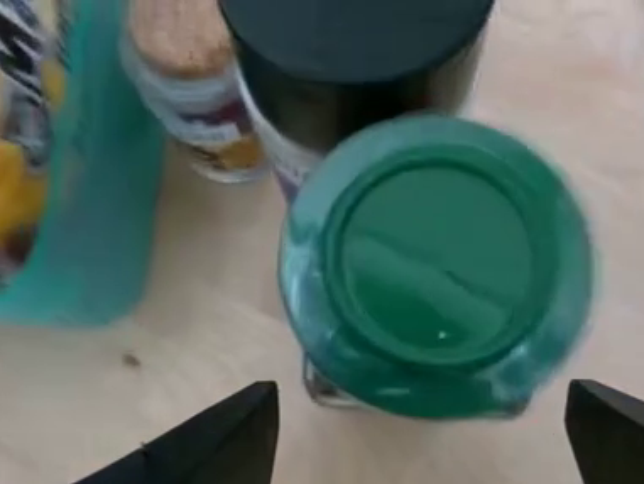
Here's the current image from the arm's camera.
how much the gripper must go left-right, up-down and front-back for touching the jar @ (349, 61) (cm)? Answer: left by 1.4 centimetres; up by 6.1 centimetres; back by 0.4 centimetres
